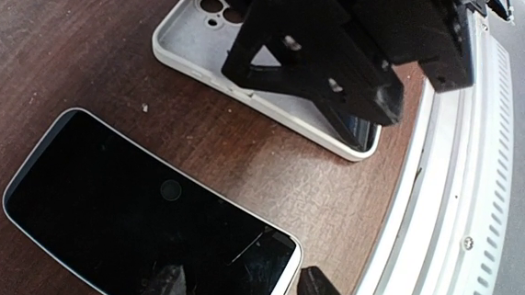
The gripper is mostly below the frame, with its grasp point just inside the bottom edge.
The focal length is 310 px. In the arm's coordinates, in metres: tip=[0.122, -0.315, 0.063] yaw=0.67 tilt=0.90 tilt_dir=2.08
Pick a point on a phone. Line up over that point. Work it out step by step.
Phone: pixel (149, 223)
Spot straight below the gripper: (222, 276)
Gap right in the image ≈ -0.035 m
Gap up in the image ≈ 0.023 m
Image right, in the arm's axes = (cos(yaw), sin(yaw)) = (cos(0.67), sin(0.67)) = (0.784, 0.621)
Image up, in the arm's axes = (-sin(yaw), cos(yaw)) = (-0.621, 0.784)
Move = gap right × image right + gap up × image up = -0.035 × (0.784, 0.621) + 0.023 × (-0.621, 0.784) = (-0.042, -0.004) m
New position = tip + move = (0.122, -0.315) + (-0.042, -0.004) = (0.080, -0.319) m
Length of the move = √((-0.042)² + (-0.004)²) = 0.042 m
Already lined up (within 0.02 m)? 0.042 ≥ 0.02, so no
